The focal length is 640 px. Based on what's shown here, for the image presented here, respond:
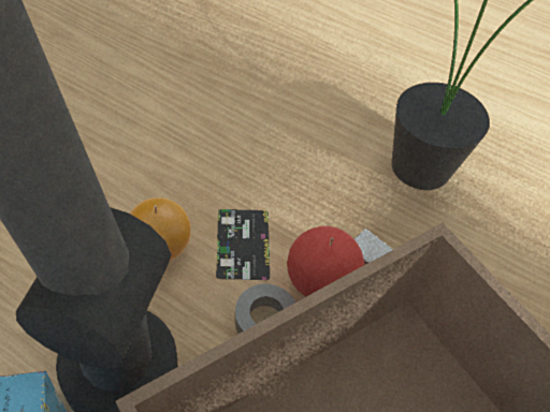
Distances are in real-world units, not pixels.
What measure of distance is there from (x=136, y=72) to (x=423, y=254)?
44.6 cm

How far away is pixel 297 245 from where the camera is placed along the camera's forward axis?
1.984 ft

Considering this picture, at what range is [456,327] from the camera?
1.916 ft

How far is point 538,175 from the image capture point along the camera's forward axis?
755mm

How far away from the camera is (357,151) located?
0.755 meters

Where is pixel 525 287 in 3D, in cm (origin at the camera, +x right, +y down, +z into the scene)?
(25.0, 8.1, 66.4)

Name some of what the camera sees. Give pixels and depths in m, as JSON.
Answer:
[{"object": "card", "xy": [243, 245], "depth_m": 0.664}]

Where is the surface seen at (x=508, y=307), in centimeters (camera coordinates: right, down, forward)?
(17.9, 7.8, 51.1)

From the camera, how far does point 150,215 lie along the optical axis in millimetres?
605

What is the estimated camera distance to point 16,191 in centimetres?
32.2

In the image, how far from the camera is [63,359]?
0.538 m

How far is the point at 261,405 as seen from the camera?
1.849 feet
